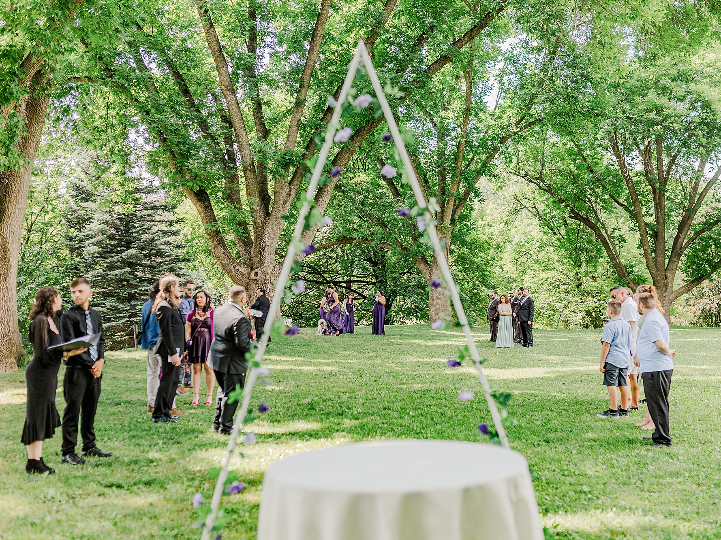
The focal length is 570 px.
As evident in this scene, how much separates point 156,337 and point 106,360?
8785 mm

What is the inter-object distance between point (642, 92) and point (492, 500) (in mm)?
26380

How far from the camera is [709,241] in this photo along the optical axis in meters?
30.5

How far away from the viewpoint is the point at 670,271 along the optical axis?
95.5 feet

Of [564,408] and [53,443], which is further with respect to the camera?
[564,408]

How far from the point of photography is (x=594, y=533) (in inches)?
179

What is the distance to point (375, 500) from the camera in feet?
7.40

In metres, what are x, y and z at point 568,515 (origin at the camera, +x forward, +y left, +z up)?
(4.96, -1.82, -2.15)

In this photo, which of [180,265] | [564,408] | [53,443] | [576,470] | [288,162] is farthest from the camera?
[180,265]

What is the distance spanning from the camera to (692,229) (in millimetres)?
31369

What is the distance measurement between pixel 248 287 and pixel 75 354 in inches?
476

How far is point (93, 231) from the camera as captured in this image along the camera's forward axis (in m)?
29.5

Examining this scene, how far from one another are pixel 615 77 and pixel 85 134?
57.9 feet

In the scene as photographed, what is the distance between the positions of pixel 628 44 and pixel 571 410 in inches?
597

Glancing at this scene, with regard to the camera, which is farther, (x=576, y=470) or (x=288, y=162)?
(x=288, y=162)

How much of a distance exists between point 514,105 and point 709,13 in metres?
12.1

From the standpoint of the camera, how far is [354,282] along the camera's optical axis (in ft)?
124

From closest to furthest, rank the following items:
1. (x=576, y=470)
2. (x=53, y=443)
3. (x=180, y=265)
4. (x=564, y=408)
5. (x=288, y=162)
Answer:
(x=576, y=470) → (x=53, y=443) → (x=564, y=408) → (x=288, y=162) → (x=180, y=265)

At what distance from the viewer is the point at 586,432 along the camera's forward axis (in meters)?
7.93

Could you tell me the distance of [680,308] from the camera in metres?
48.9

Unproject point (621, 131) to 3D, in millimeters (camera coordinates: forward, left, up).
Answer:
(24958, -11541, 6128)

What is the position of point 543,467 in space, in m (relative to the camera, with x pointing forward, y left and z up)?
(6.33, -2.04, -2.20)

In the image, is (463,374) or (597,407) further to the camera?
(463,374)
